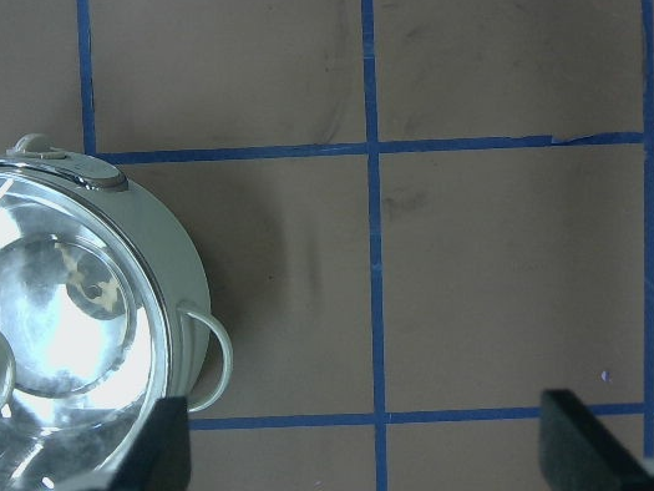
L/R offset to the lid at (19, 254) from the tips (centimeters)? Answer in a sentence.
Compared with the fingertips, the lid at (19, 254) sits off to the side by 23.0 cm to the left.

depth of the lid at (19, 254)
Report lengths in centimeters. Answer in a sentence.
The estimated depth of the lid at (19, 254) from the camera is 41.9 cm.

